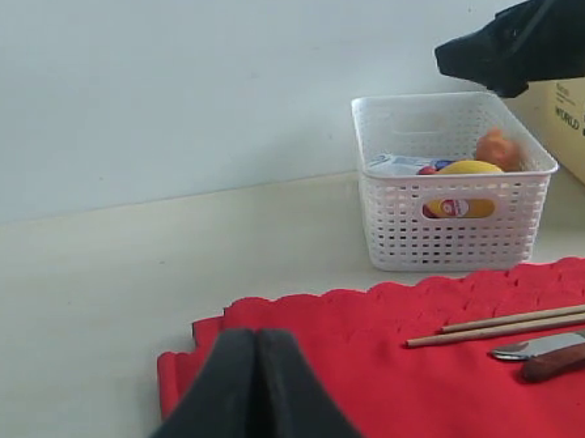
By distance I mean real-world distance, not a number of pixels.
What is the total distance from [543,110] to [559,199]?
0.172 metres

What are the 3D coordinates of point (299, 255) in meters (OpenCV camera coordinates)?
(0.006, 0.034, 0.597)

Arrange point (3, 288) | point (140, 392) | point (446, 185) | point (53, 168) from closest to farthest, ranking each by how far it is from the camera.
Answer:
point (140, 392), point (446, 185), point (3, 288), point (53, 168)

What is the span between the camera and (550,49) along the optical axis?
1.383 ft

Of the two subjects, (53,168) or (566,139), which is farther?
(566,139)

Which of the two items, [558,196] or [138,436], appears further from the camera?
[558,196]

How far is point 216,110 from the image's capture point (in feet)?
2.280

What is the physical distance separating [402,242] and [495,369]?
0.473 feet

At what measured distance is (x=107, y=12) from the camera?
2.018ft

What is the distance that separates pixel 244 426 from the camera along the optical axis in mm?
85

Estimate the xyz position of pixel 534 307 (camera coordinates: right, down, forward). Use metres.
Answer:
(0.177, 0.065, 0.490)

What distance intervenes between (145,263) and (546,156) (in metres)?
0.358

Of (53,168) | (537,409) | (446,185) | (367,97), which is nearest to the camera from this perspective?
(537,409)

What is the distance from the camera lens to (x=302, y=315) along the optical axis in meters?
0.484

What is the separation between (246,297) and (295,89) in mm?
289

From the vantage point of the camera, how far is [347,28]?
69.9cm

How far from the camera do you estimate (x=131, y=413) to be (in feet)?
1.375

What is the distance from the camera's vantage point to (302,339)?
46.4cm

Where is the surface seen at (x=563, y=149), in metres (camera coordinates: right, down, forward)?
(0.314, -0.081, 0.774)

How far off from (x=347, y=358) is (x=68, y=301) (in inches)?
9.75

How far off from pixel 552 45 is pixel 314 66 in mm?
325

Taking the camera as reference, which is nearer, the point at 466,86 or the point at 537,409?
the point at 537,409

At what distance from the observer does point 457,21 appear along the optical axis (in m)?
0.736
